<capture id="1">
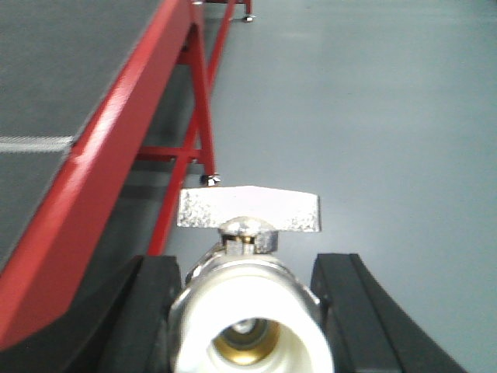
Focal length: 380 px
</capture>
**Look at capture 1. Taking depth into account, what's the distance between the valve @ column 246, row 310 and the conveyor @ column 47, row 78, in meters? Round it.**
about 0.61 m

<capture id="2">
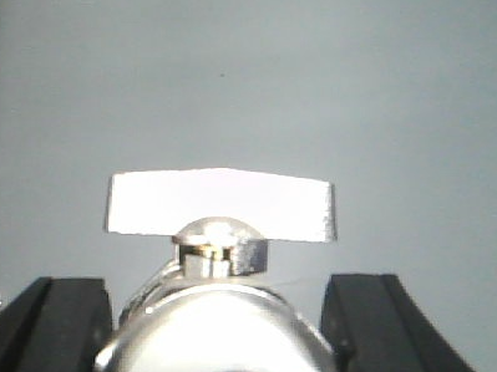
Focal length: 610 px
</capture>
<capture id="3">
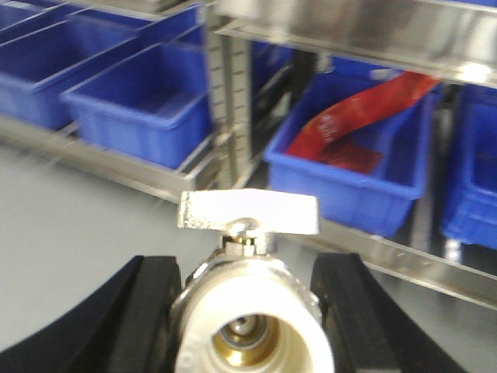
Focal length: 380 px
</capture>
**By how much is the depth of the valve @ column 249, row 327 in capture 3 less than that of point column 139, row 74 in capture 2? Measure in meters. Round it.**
1.61 m

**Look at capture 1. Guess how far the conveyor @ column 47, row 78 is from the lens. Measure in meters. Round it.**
about 0.60 m

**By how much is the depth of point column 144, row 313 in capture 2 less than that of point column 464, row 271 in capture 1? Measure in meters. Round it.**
1.11 m

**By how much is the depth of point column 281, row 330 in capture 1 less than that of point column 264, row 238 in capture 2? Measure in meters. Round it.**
0.03 m

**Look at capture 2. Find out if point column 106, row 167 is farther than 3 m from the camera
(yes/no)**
no

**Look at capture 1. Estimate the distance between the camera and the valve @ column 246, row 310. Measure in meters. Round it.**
about 0.10 m

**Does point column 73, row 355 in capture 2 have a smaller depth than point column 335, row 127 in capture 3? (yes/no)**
yes

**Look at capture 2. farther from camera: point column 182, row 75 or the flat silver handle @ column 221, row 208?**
point column 182, row 75

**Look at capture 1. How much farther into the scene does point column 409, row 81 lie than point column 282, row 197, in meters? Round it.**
about 1.72 m

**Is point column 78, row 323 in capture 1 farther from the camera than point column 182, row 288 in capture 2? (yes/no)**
no

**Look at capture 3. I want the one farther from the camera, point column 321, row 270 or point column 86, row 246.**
point column 86, row 246

